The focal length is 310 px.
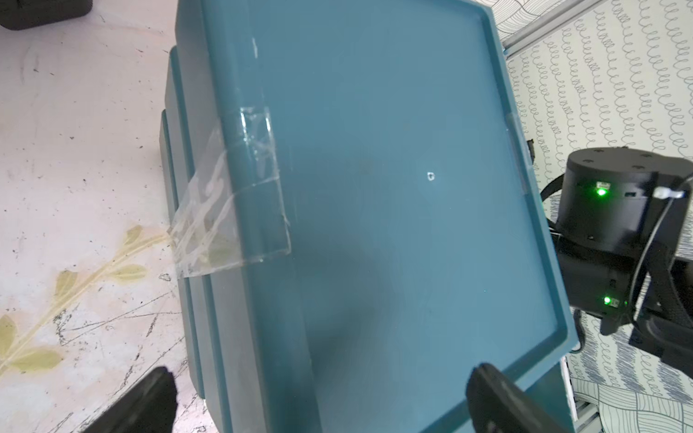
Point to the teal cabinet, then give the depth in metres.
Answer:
[365,178], 0.126 metres

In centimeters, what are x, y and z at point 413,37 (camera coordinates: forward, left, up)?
(15.9, -3.3, 8.6)

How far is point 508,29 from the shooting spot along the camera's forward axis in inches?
27.72

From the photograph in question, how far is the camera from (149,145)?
0.906 feet

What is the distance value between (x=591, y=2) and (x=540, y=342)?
74.0 centimetres

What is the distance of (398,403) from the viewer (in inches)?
4.64

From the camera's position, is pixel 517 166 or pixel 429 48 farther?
pixel 517 166

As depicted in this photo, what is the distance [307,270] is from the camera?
105mm

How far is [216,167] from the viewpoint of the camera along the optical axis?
109mm

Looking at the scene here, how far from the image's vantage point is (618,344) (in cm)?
62.6

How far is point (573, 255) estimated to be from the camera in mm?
273

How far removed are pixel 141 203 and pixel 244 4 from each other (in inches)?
9.00

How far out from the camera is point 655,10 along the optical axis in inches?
22.43

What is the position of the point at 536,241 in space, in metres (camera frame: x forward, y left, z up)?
(0.195, -0.113, -0.014)

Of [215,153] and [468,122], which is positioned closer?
[215,153]

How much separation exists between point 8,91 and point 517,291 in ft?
1.271

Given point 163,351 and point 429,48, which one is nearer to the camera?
point 429,48

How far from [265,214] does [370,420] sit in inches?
2.99
